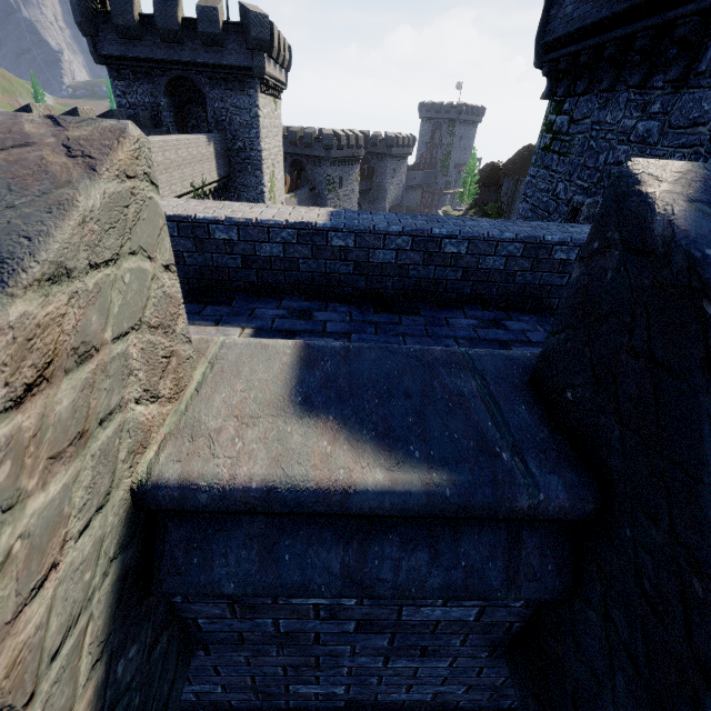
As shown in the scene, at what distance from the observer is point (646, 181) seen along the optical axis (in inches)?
46.4

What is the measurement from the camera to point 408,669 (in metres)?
2.02

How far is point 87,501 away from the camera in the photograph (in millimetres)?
979

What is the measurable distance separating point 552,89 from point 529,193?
109 inches

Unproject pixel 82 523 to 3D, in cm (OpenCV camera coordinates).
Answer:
(-74, 46, 96)

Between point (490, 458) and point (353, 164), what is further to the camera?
point (353, 164)

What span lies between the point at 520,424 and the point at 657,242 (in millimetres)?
801

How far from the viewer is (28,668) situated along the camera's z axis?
0.81 metres

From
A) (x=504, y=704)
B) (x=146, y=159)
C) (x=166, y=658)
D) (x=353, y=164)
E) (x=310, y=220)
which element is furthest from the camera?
(x=353, y=164)

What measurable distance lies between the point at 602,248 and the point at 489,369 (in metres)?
0.75

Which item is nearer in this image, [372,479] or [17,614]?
[17,614]

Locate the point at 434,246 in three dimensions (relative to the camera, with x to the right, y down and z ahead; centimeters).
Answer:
(105, -145, 471)

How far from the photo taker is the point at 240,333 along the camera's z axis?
4113 mm

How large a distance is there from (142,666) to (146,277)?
142cm

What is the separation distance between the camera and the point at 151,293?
4.15 feet

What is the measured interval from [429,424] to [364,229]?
3.65 metres

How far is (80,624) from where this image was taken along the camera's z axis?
97cm

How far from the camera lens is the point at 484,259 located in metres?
4.82

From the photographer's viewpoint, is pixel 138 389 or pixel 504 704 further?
pixel 504 704

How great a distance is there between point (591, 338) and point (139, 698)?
7.01 ft

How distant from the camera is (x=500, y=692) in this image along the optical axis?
227 centimetres

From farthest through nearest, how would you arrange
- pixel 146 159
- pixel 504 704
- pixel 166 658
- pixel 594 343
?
1. pixel 504 704
2. pixel 166 658
3. pixel 594 343
4. pixel 146 159

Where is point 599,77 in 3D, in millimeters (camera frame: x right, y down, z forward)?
(5809, -6629, 8469)
